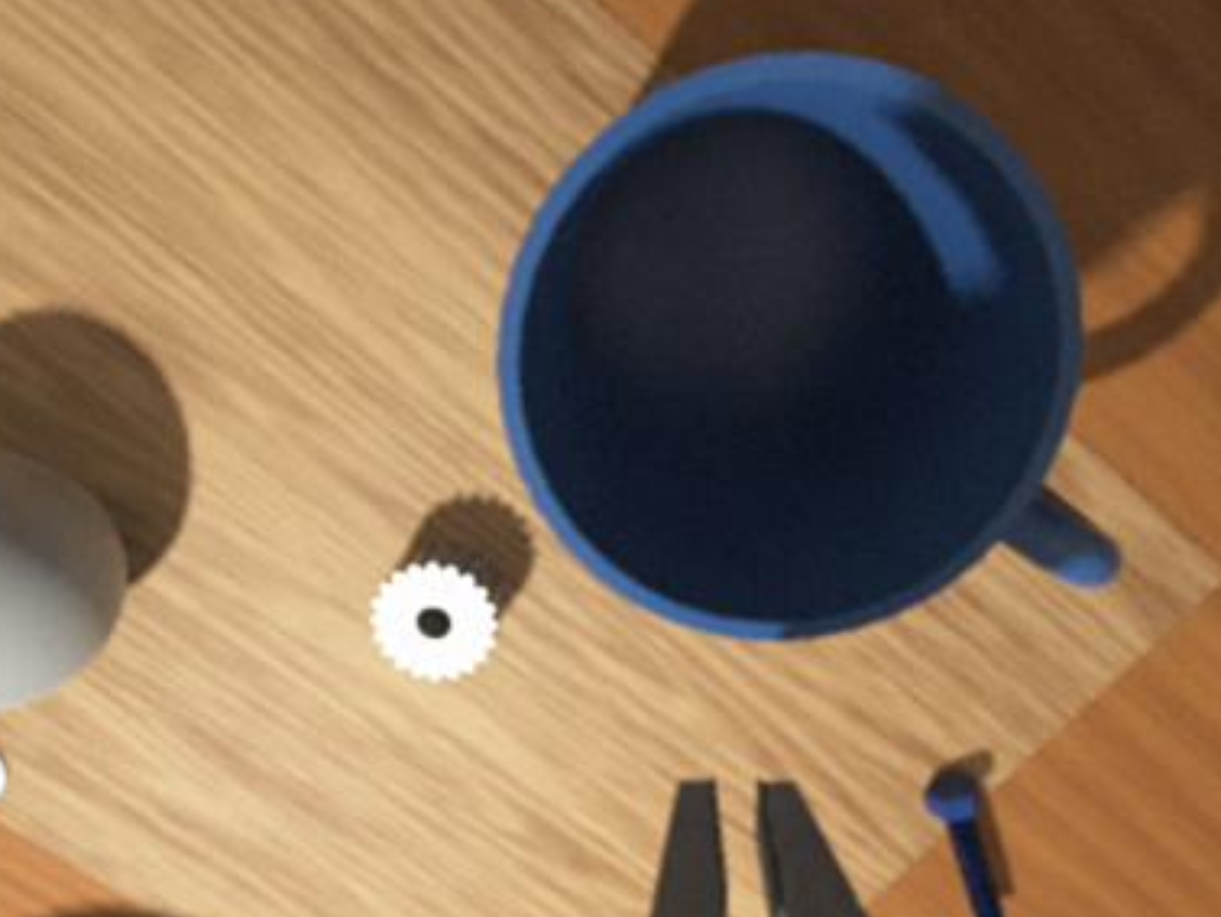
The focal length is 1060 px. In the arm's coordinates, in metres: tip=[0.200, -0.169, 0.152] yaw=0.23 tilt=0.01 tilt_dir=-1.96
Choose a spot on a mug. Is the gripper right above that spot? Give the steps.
Mug: at (798, 351)
Going straight down, the gripper lands at: (706, 583)
Offset right in the picture ≈ 0.019 m
Offset up in the picture ≈ 0.056 m
Picture right, in the arm's axes = (cos(yaw), sin(yaw)) = (cos(0.23), sin(0.23)) = (0.974, 0.228)
Picture up, in the arm's axes = (-sin(yaw), cos(yaw)) = (-0.228, 0.974)
Move = offset right × picture right + offset up × picture up = 0.019 × (0.974, 0.228) + 0.056 × (-0.228, 0.974) = (0.006, 0.059) m
Goal = tip + move = (0.200, -0.169) + (0.006, 0.059) = (0.206, -0.110) m
Length of the move = √(0.006² + 0.059²) = 0.059 m
Lined up (within 0.02 m)? 0.059 ≥ 0.02, so no
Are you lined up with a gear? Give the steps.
Gear: at (432, 626)
Going straight down, the gripper lands at: (706, 583)
Offset right in the picture ≈ -0.064 m
Offset up in the picture ≈ -0.008 m
Picture right, in the arm's axes = (cos(yaw), sin(yaw)) = (cos(0.23), sin(0.23)) = (0.974, 0.228)
Picture up, in the arm's axes = (-sin(yaw), cos(yaw)) = (-0.228, 0.974)
Move = offset right × picture right + offset up × picture up = -0.064 × (0.974, 0.228) + (-0.008) × (-0.228, 0.974) = (-0.061, -0.022) m
Goal = tip + move = (0.200, -0.169) + (-0.061, -0.022) = (0.139, -0.191) m
Length of the move = √((-0.061)² + (-0.022)²) = 0.065 m
Lined up (within 0.02 m)? 0.065 ≥ 0.02, so no
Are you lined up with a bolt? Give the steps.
Bolt: at (966, 840)
Going straight down, the gripper lands at: (706, 583)
Offset right in the picture ≈ 0.068 m
Offset up in the picture ≈ -0.067 m
Picture right, in the arm's axes = (cos(yaw), sin(yaw)) = (cos(0.23), sin(0.23)) = (0.974, 0.228)
Picture up, in the arm's axes = (-sin(yaw), cos(yaw)) = (-0.228, 0.974)
Move = offset right × picture right + offset up × picture up = 0.068 × (0.974, 0.228) + (-0.067) × (-0.228, 0.974) = (0.082, -0.050) m
Goal = tip + move = (0.200, -0.169) + (0.082, -0.050) = (0.282, -0.219) m
Length of the move = √(0.082² + (-0.050)²) = 0.096 m
Lined up (within 0.02 m)? 0.096 ≥ 0.02, so no
